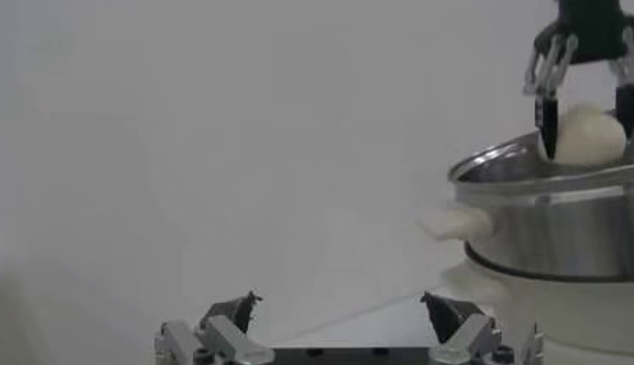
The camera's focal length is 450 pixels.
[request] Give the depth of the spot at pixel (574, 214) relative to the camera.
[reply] 29.2cm
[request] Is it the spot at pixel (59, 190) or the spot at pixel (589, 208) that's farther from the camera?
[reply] the spot at pixel (59, 190)
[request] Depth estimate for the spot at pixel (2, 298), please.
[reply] 62.9cm
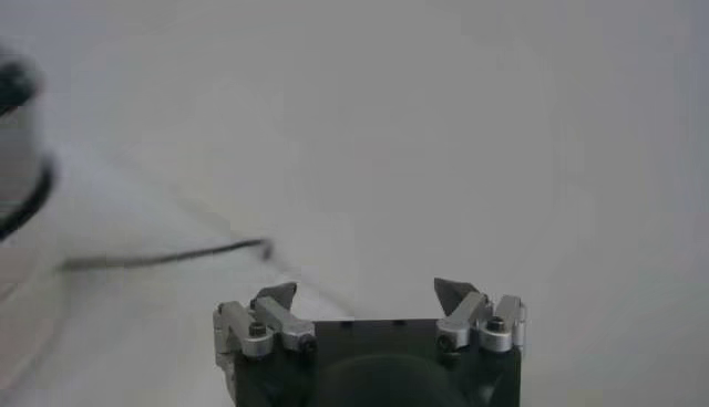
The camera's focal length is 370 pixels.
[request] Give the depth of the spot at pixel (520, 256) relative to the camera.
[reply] 35.1cm
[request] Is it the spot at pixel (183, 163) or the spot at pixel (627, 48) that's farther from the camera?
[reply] the spot at pixel (183, 163)
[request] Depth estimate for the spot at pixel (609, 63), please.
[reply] 27.7cm
